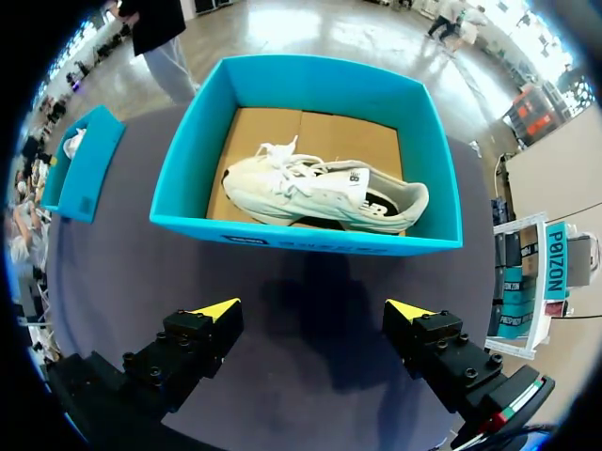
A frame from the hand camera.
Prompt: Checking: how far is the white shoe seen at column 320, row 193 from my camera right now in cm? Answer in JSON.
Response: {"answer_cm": 21.8}

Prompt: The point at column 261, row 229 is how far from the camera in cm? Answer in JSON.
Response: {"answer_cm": 17.4}

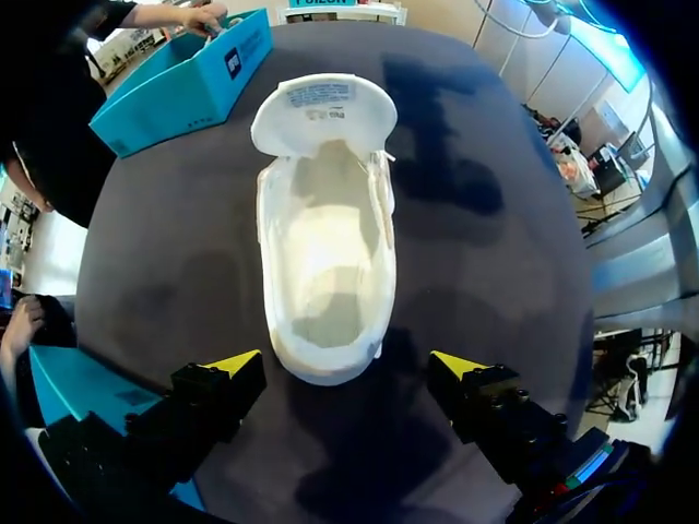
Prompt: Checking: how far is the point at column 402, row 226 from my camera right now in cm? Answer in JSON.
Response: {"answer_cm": 24.3}

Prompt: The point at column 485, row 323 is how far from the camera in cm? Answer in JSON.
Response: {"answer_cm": 21.9}

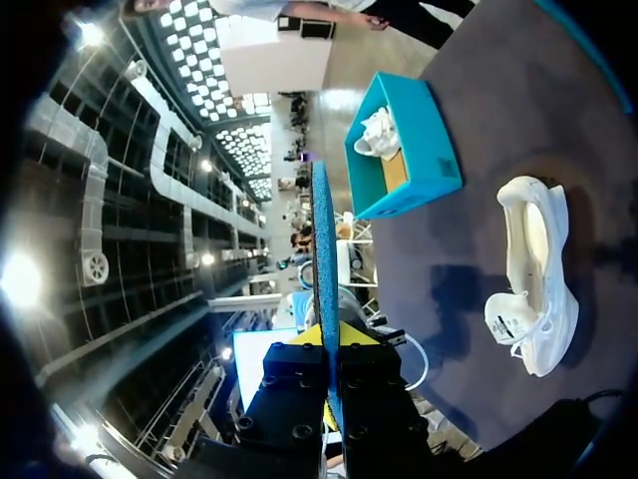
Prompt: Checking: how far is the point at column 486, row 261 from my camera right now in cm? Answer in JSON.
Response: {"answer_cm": 32.9}

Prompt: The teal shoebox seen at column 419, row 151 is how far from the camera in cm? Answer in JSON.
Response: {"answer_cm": 34.9}

